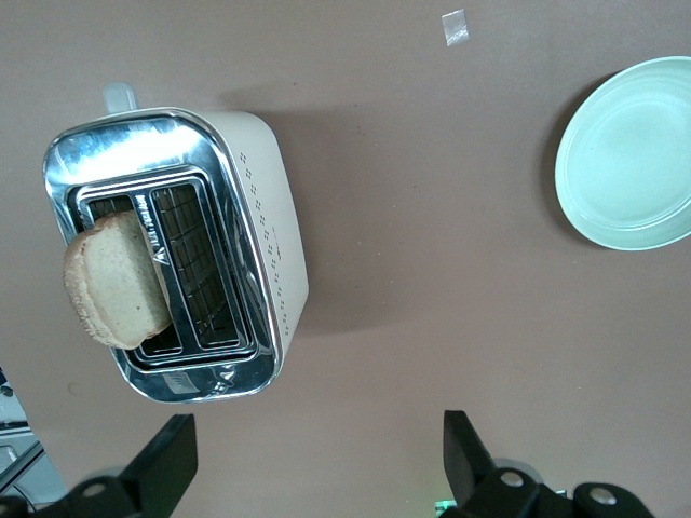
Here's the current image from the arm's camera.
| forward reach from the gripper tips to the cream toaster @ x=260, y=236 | 183 millimeters |
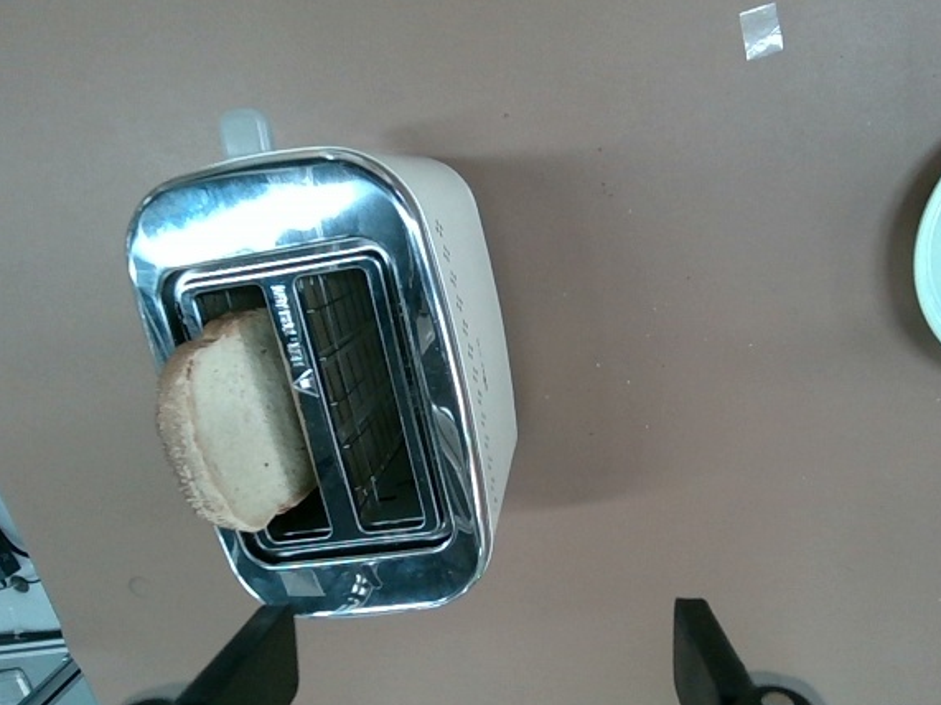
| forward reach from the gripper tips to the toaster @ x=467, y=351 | 176 millimeters |
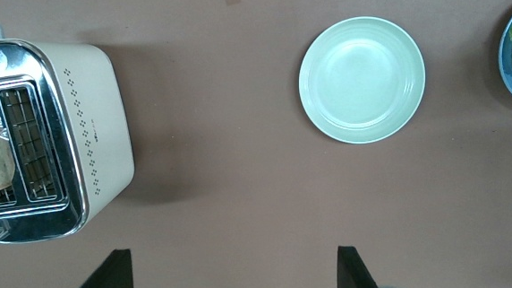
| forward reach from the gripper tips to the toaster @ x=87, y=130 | 290 millimeters |
